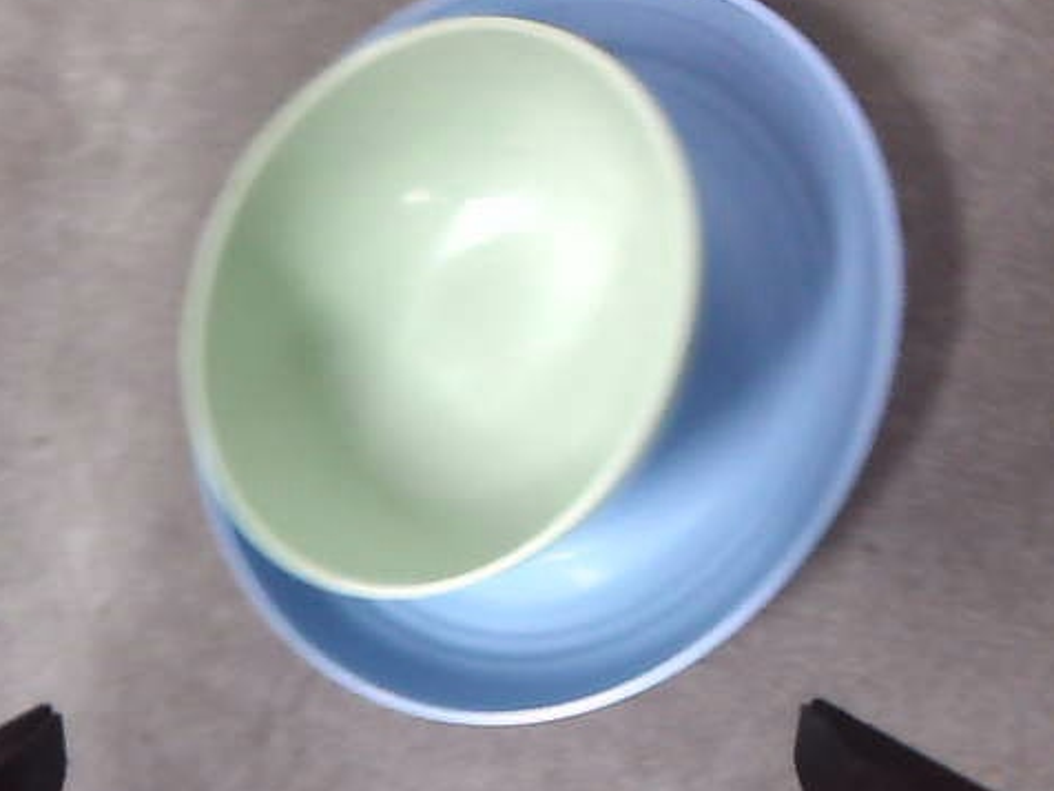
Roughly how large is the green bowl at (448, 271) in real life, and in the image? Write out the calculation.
True span ≈ 13.6 cm
Edges: (440, 23), (440, 590)
Span in pixels = 590 - 23 = 567 px
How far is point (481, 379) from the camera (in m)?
0.287
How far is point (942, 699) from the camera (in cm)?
22.3
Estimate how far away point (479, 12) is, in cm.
28.5
